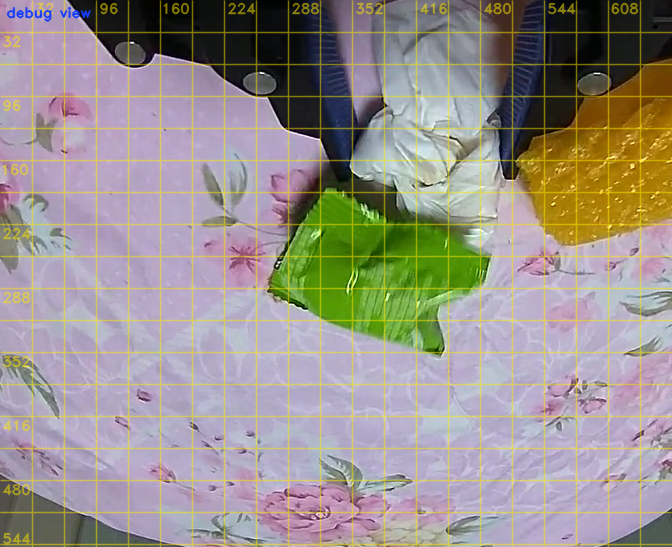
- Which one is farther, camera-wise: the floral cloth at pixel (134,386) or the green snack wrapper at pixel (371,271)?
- The floral cloth, it's more distant.
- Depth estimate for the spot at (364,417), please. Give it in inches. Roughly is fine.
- It's about 8 inches away.
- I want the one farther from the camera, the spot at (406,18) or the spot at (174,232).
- I'd go with the spot at (174,232).
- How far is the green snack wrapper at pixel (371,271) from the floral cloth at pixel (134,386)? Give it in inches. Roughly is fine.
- Roughly 6 inches.
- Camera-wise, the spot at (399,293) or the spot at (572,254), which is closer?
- The closer one is the spot at (399,293).
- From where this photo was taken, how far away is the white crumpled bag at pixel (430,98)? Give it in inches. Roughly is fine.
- Somewhere near 4 inches.
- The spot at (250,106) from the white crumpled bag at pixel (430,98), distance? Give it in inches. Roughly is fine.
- About 2 inches apart.
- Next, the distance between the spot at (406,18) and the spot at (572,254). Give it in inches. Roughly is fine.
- They're about 4 inches apart.
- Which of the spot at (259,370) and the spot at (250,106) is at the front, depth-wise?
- Should be the spot at (250,106).
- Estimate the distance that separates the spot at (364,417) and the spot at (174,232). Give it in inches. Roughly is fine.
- ~5 inches
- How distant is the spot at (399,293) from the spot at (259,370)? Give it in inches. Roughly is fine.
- Roughly 3 inches in a straight line.
